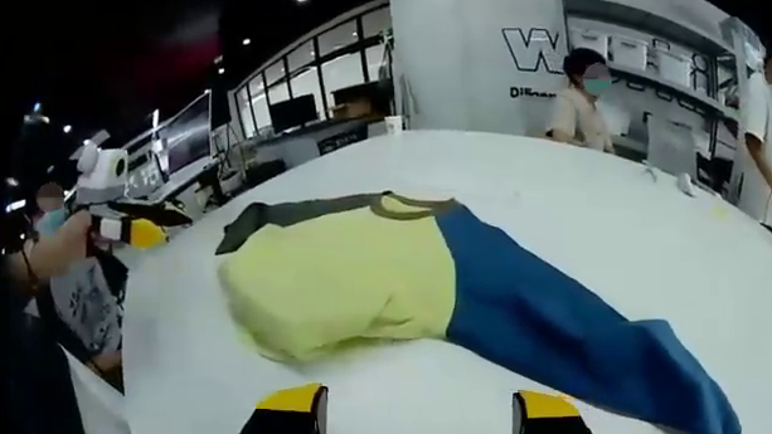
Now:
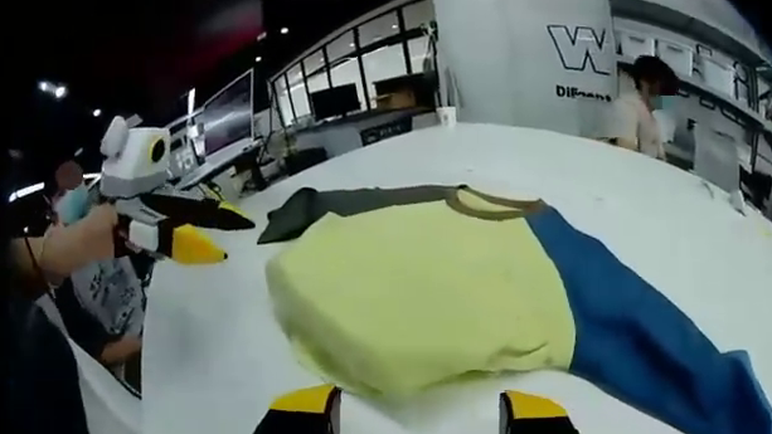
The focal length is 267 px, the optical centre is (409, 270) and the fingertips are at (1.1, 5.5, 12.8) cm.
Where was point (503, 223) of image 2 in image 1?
[414, 222]
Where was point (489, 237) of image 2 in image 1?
[400, 234]
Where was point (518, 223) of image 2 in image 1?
[427, 221]
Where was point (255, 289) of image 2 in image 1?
[211, 292]
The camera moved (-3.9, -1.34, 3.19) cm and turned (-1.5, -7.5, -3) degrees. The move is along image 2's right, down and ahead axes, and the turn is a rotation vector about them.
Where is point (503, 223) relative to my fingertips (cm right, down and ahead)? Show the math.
Match in image 1: (414, 222)
Lens distortion: too large to triangulate
Depth by eye ≈ 28.8 cm
Right of the camera ≈ 10.6 cm
Down from the camera ≈ -5.4 cm
From the fingertips = (right, down, depth) − fingertips = (10.6, -5.4, 28.8) − (1.1, 5.5, 12.8) = (9.5, -10.9, 16.0) cm
Between the fingers? no
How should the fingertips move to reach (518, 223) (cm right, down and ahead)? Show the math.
Match in image 1: (427, 221)
Lens distortion: too large to triangulate
Depth by eye ≈ 28.6 cm
Right of the camera ≈ 12.5 cm
Down from the camera ≈ -5.4 cm
From the fingertips = (right, down, depth) − fingertips = (12.5, -5.4, 28.6) − (1.1, 5.5, 12.8) = (11.4, -10.9, 15.8) cm
Between the fingers? no
